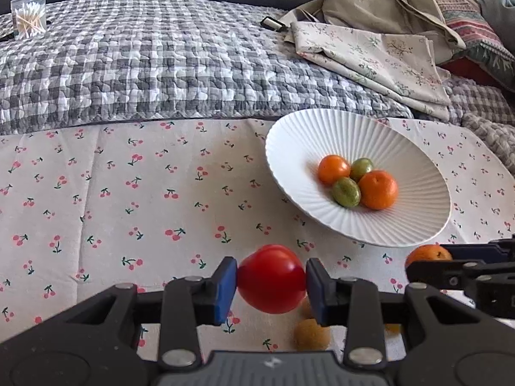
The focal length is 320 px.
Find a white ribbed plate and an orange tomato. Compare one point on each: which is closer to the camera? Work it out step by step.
White ribbed plate: pixel (303, 137), depth ~ 36.9 cm
Orange tomato: pixel (378, 187), depth ~ 31.5 cm
Depths: 31.5 < 36.9
Closer: orange tomato
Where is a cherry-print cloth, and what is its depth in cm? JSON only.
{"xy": [52, 218], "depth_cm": 25.1}
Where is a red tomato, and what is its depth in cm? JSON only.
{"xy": [272, 283], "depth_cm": 14.1}
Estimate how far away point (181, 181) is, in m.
0.32
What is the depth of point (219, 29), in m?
0.51
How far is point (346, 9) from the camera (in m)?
0.68
